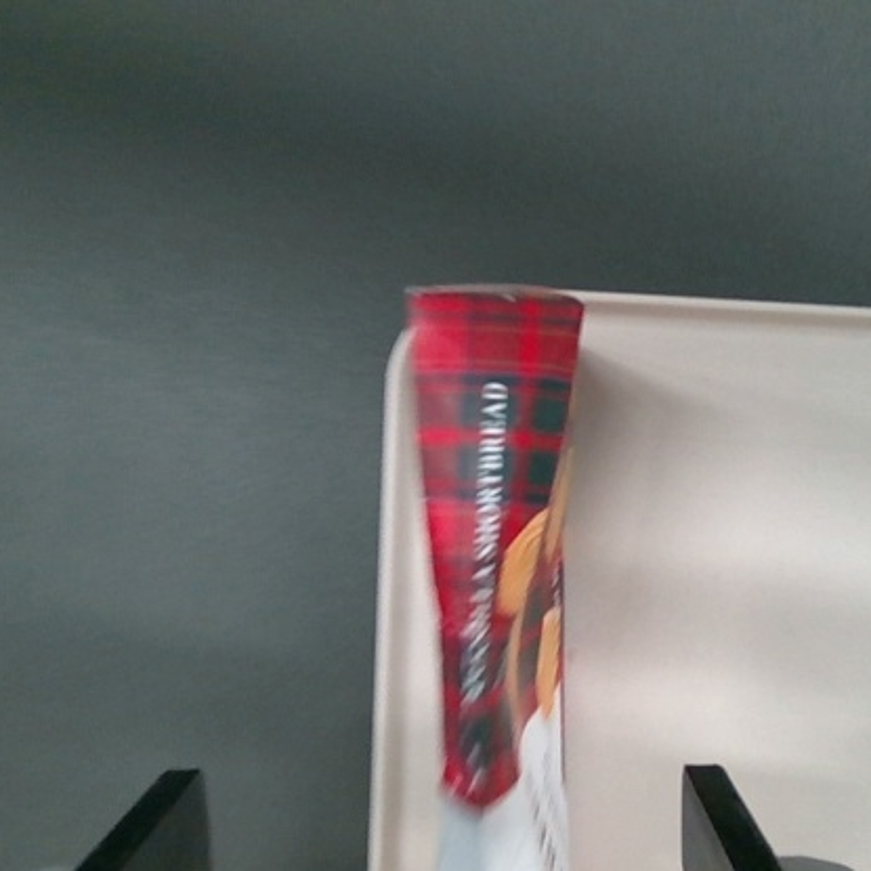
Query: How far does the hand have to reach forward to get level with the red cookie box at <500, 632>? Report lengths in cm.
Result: Approximately 2.9 cm
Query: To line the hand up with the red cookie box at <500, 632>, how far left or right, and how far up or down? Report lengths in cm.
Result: Right by 1.3 cm and up by 2.1 cm
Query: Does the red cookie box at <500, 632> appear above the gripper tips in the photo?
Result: Yes
